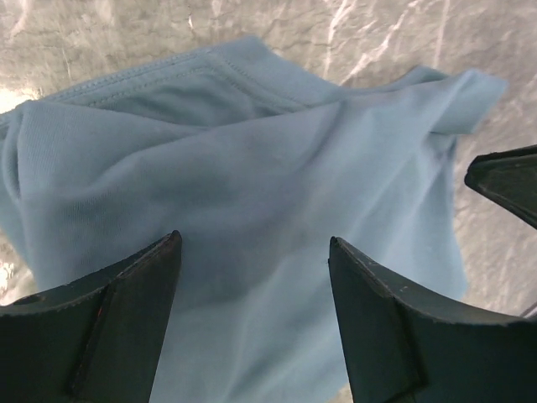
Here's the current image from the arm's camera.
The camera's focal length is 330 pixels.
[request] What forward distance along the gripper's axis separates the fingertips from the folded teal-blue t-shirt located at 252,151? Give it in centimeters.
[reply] 4.6
